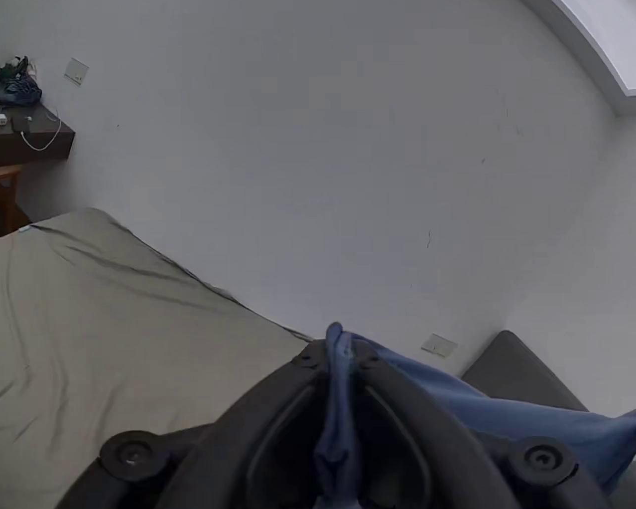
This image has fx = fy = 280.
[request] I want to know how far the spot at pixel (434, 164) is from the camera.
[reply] About 96.7 centimeters
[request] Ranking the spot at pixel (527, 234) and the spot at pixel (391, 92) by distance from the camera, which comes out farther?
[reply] The spot at pixel (527, 234)
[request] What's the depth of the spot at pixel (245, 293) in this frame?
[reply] About 115.7 centimeters
